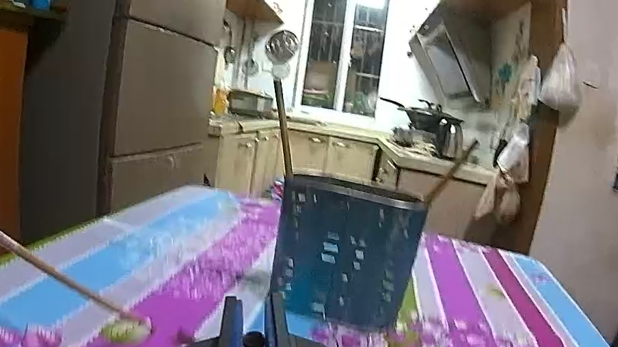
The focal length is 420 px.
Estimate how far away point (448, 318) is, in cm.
45.6
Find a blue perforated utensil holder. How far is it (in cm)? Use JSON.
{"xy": [348, 240], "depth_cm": 40.4}
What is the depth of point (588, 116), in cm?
123.3
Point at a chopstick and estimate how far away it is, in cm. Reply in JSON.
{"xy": [439, 187], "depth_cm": 39.0}
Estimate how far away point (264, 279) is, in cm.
51.4
